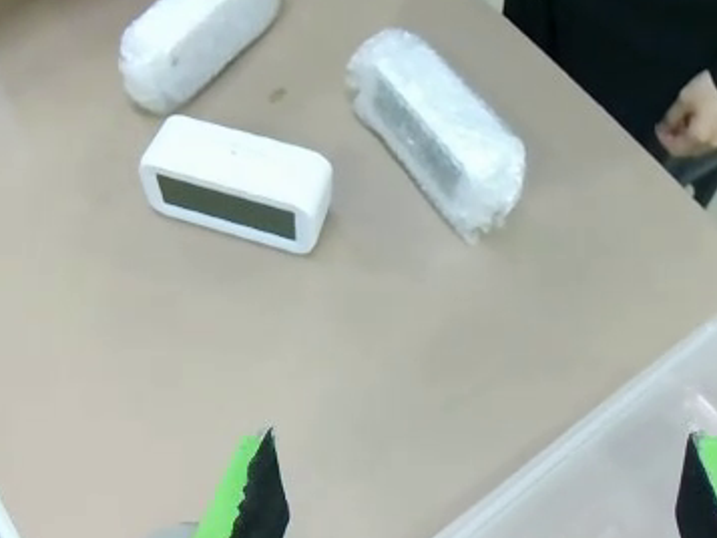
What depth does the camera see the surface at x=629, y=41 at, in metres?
Roughly 0.704 m from the viewpoint.

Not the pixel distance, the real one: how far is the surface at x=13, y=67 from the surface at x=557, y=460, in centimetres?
It's about 58.9 cm.

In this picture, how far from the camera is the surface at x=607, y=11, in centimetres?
Estimated at 69.7 cm.

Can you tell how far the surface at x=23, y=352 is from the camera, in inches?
The camera is 20.1 in from the surface at x=23, y=352.

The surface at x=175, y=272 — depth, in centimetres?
About 54.5 cm.

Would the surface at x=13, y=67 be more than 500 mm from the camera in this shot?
yes

